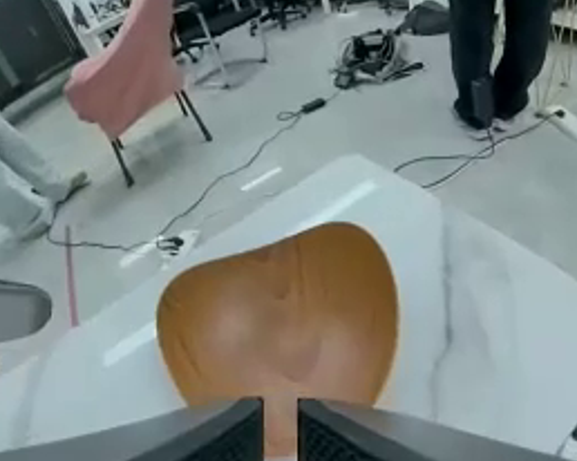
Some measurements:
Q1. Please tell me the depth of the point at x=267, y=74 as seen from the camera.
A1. 2266 millimeters

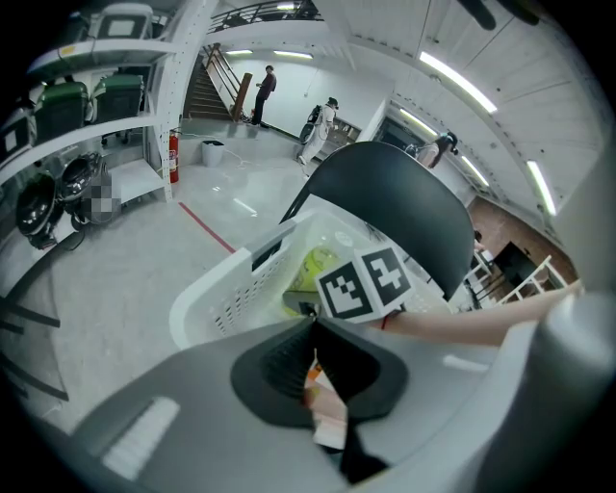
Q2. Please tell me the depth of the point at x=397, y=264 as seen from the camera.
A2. 135 millimeters

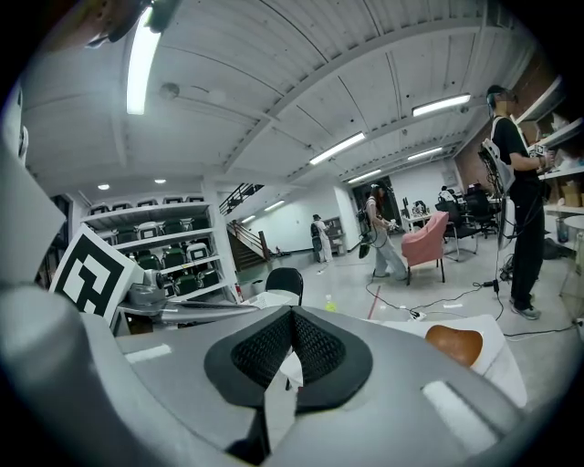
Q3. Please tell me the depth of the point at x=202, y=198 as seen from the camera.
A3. 1997 millimeters

